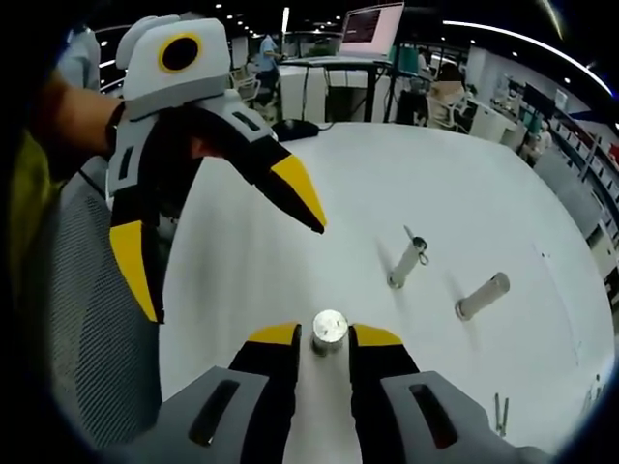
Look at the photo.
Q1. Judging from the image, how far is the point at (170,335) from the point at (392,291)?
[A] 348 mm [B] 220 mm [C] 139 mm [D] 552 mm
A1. [B]

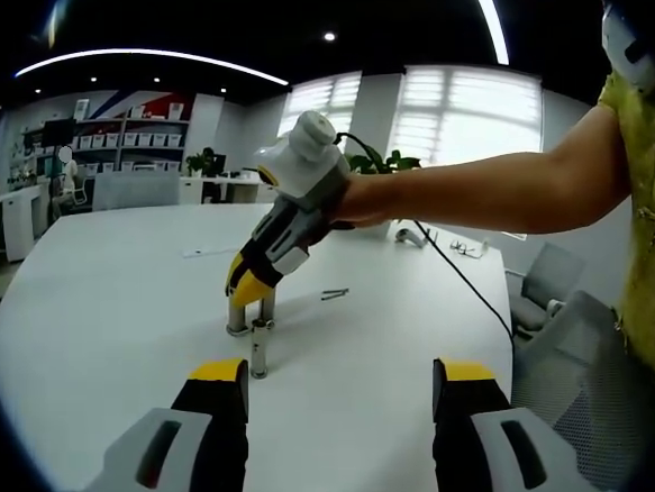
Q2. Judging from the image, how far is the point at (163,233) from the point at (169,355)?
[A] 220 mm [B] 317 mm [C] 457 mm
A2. [C]

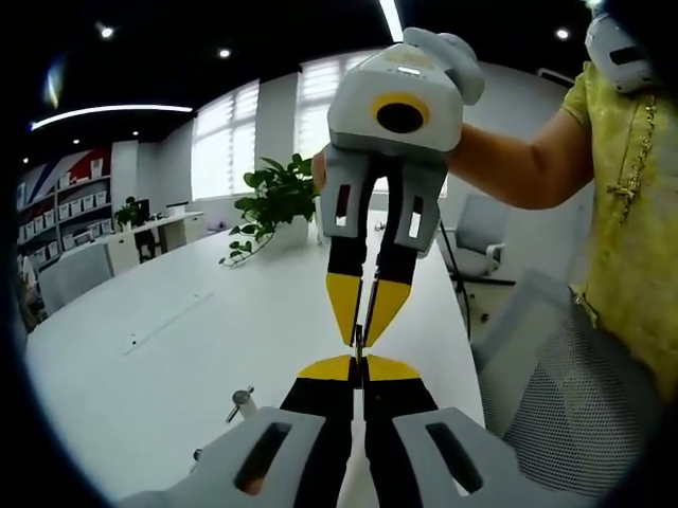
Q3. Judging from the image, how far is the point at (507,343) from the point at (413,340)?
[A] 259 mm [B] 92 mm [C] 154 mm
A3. [C]

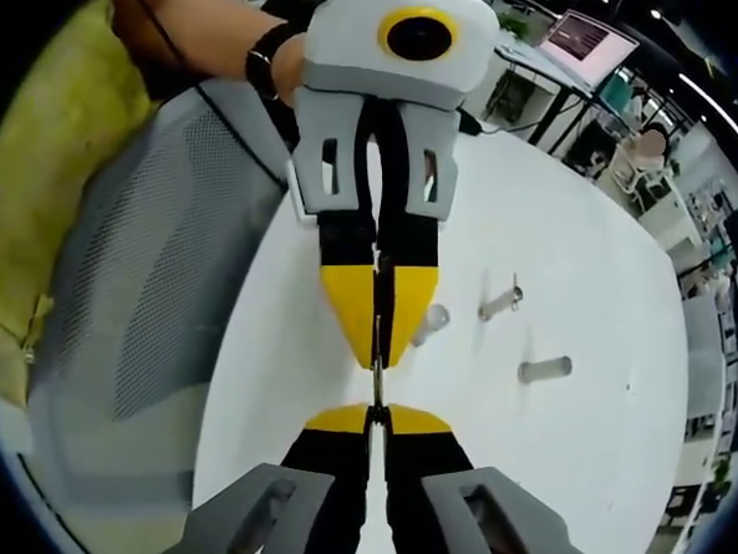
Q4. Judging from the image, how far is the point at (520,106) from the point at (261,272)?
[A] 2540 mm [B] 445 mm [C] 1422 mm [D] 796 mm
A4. [A]

